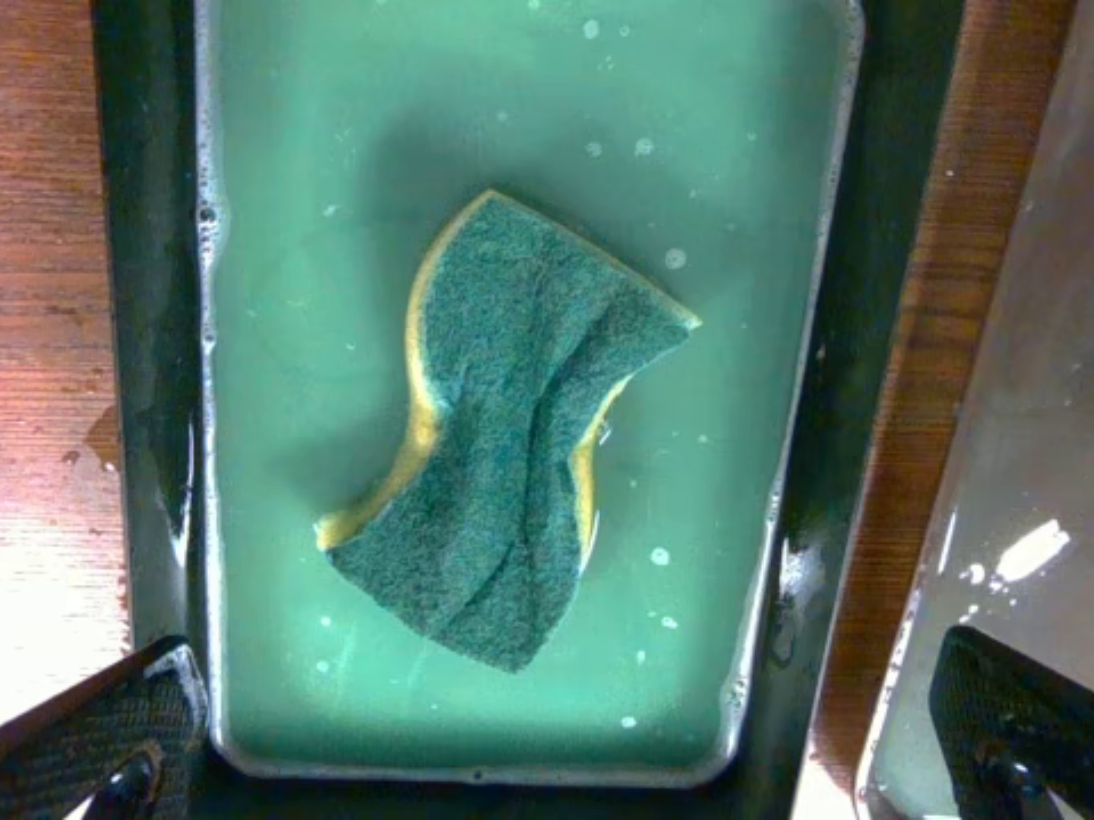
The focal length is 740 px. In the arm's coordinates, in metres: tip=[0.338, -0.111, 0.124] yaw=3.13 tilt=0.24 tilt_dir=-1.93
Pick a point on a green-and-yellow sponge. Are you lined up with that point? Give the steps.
Green-and-yellow sponge: at (504, 433)
Going straight down, the gripper lands at: (540, 441)
Error right in the picture ~ -0.009 m
Error up in the picture ~ 0.002 m
Picture right, in the arm's axes = (cos(yaw), sin(yaw)) = (cos(3.13), sin(3.13)) = (-1.000, 0.012)
Picture up, in the arm's axes = (-sin(yaw), cos(yaw)) = (-0.012, -1.000)
Move = error right * picture right + error up * picture up = -0.009 * (-1.000, 0.012) + 0.002 * (-0.012, -1.000) = (0.009, -0.002) m
Goal = tip + move = (0.338, -0.111) + (0.009, -0.002) = (0.347, -0.113) m
Distance to move = sqrt(0.009**2 + (-0.002)**2) = 0.009 m
Lined up (within 0.02 m)? 0.009 < 0.02, so yes
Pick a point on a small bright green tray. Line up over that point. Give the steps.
Small bright green tray: at (276, 137)
Going straight down, the gripper lands at: (540, 441)
Error right in the picture ~ -0.070 m
Error up in the picture ~ 0.080 m
Picture right, in the arm's axes = (cos(yaw), sin(yaw)) = (cos(3.13), sin(3.13)) = (-1.000, 0.012)
Picture up, in the arm's axes = (-sin(yaw), cos(yaw)) = (-0.012, -1.000)
Move = error right * picture right + error up * picture up = -0.070 * (-1.000, 0.012) + 0.080 * (-0.012, -1.000) = (0.069, -0.081) m
Goal = tip + move = (0.338, -0.111) + (0.069, -0.081) = (0.407, -0.192) m
Distance to move = sqrt(0.069**2 + (-0.081)**2) = 0.106 m
Lined up before the move (within 0.02 m)? 0.106 >= 0.02, so no
